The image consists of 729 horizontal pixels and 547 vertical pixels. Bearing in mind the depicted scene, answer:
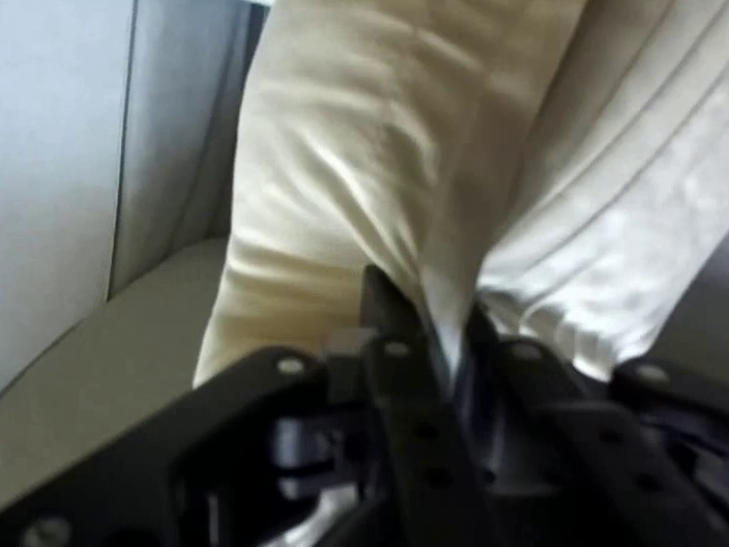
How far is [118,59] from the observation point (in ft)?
1.679

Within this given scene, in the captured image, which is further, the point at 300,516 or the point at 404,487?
the point at 300,516

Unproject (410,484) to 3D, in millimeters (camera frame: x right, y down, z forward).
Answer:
(5, 24, 89)

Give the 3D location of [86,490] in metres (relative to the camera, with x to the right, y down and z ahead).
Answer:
(-0.033, 0.026, 0.089)

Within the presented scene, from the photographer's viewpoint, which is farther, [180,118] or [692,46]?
[180,118]

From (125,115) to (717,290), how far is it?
399mm

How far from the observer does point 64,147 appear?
0.554 metres

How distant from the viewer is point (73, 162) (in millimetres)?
555

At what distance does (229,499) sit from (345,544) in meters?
0.036

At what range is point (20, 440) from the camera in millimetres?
456

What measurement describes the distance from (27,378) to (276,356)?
1.436 feet

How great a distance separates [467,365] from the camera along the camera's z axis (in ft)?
0.487

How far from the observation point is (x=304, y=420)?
120mm

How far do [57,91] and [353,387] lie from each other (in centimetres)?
50.3

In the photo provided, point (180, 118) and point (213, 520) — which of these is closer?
point (213, 520)

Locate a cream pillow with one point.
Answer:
(382,75)

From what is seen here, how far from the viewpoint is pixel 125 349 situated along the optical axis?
507 millimetres

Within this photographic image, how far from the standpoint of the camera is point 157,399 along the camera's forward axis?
1.546ft
